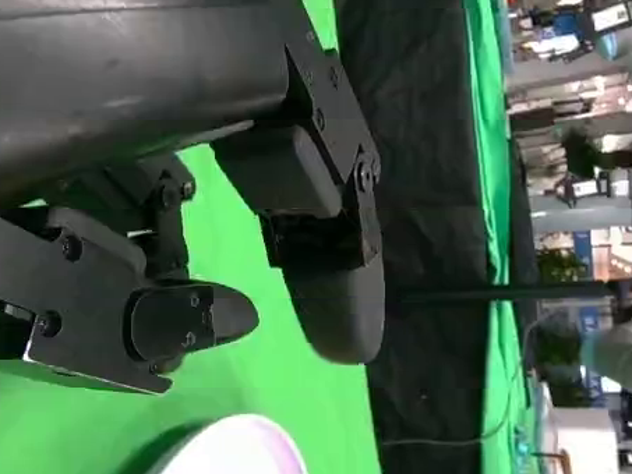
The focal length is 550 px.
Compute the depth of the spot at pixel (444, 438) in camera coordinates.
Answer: about 0.87 m
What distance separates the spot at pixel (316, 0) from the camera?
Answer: about 0.52 m
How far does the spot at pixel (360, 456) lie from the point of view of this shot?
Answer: about 0.50 m
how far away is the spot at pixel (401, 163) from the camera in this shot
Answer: about 0.87 m
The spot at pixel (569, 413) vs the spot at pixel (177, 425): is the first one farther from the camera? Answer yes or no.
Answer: yes
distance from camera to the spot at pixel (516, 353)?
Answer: about 1.00 m
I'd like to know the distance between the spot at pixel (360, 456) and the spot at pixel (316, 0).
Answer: about 0.43 m
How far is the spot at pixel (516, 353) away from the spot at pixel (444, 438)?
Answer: about 0.24 m
